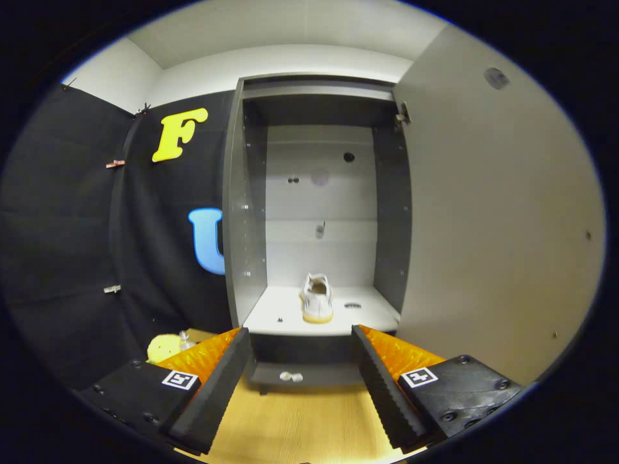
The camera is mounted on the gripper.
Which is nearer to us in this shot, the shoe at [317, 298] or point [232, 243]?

point [232, 243]

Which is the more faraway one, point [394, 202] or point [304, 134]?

point [304, 134]

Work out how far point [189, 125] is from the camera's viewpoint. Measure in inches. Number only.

28.8

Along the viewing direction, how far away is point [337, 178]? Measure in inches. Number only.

25.5

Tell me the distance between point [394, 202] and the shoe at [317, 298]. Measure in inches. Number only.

12.9

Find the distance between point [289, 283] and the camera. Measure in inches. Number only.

26.3

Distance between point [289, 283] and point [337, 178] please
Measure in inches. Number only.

16.3

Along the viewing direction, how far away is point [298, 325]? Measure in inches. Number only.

16.0

